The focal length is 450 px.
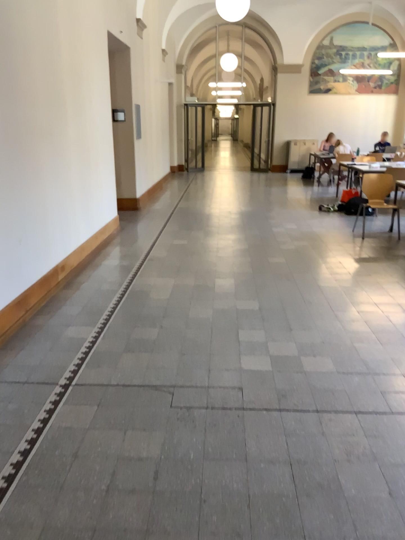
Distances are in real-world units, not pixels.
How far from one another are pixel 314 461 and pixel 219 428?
49 cm

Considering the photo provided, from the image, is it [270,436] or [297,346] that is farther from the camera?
[297,346]

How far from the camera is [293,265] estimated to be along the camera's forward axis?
4.93 meters

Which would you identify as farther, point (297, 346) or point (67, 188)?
point (67, 188)

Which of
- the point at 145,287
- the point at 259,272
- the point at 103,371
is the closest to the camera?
the point at 103,371

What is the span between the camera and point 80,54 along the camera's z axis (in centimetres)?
500

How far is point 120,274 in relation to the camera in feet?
15.2

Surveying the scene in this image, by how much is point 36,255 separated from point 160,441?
7.05 feet

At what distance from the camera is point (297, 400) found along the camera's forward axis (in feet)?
8.37

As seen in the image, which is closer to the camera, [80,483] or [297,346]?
[80,483]

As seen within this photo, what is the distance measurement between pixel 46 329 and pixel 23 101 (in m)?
1.75

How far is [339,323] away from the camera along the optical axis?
3572mm

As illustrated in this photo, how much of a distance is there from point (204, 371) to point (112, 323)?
1020 millimetres

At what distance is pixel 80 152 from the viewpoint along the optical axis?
4973 millimetres

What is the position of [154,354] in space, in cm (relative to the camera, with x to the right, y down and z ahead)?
(-32, 61, 308)

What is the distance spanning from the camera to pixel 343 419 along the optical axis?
2391 mm

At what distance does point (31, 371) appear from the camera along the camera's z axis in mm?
2844

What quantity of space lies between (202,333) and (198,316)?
31cm

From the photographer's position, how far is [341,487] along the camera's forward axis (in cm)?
194

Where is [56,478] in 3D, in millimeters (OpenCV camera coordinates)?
(-632, 938, 1980)

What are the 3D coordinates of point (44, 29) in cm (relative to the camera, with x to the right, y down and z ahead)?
(-135, -202, 390)

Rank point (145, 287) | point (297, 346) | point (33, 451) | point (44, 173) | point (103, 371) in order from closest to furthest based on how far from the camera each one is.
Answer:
point (33, 451), point (103, 371), point (297, 346), point (44, 173), point (145, 287)

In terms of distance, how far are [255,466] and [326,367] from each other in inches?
41.1
